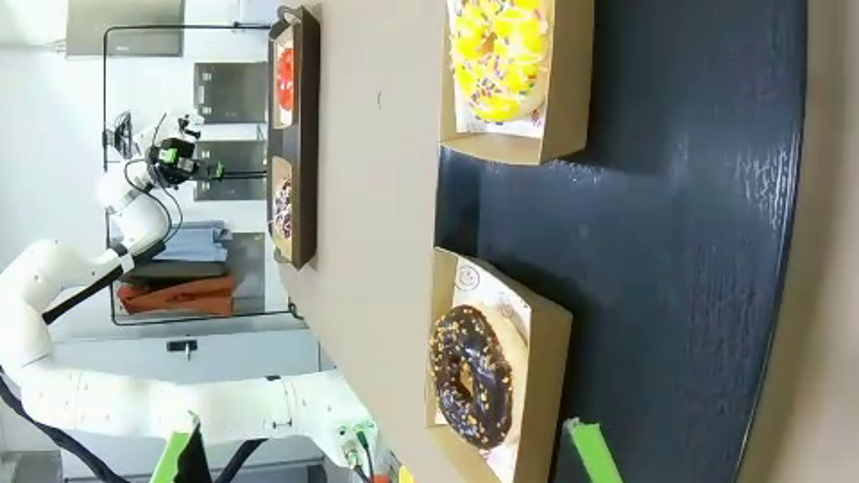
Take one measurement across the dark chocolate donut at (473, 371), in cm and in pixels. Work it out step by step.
True size: about 9.0 cm
Edge pixels: (465, 306), (478, 448)
Size in the image = sqrt((478 - 465)^2 + (448 - 306)^2) = 143 px
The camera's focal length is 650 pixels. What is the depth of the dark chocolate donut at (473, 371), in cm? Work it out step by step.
Depth = focal length * true size / size in the image = 650 * 9.0 / 143 = 40.9 cm
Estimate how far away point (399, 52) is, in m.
0.571
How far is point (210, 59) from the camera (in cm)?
414.6
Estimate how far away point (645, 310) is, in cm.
28.8
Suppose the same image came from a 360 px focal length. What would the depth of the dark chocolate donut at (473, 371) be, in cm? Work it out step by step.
Depth = focal length * true size / size in the image = 360 * 9.0 / 143 = 22.7 cm
